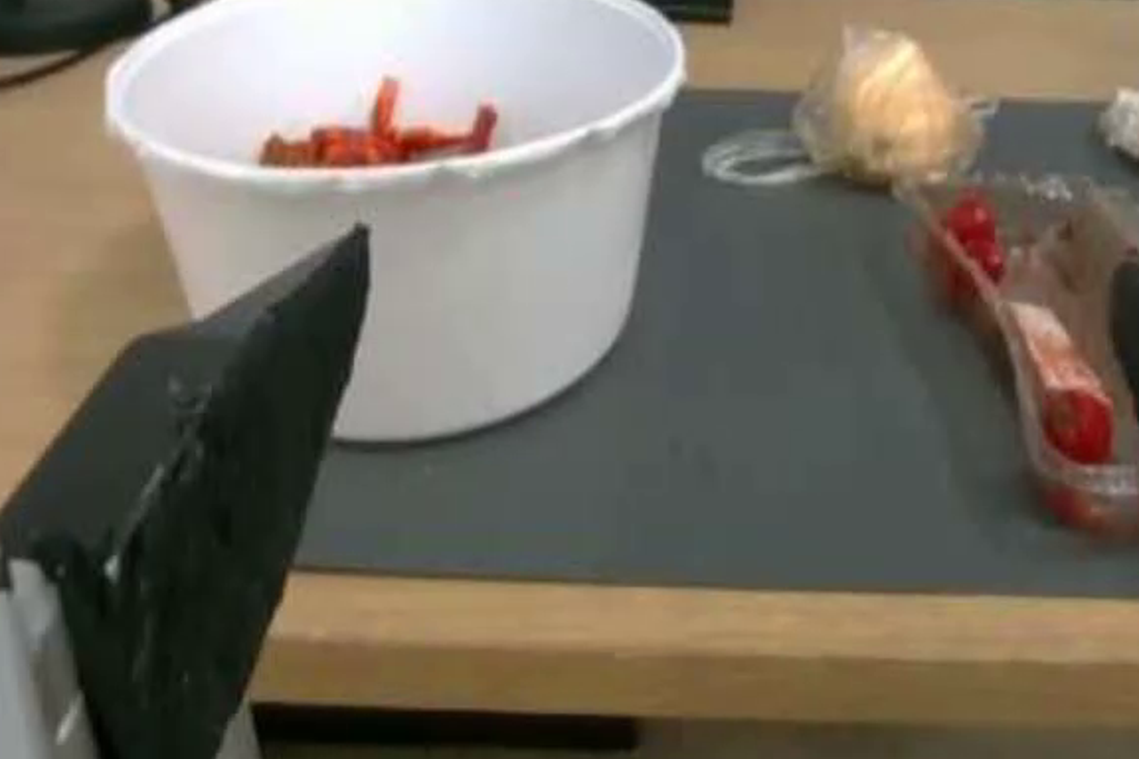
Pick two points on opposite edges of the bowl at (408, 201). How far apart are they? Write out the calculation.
Physical span ≈ 17.9 cm
Opposite edges: (153, 201), (647, 201)
Apparent span = 647 - 153 = 494 px
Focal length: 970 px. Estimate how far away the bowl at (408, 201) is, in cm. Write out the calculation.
Distance from the camera = focal length * physical span / apparent span = 970 * 17.9 / 494 = 35.1 cm
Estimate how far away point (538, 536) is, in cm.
33.3
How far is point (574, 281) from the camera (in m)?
0.36
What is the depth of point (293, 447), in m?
0.11
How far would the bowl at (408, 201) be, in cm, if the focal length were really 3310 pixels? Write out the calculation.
Distance from the camera = focal length * physical span / apparent span = 3310 * 17.9 / 494 = 119.9 cm
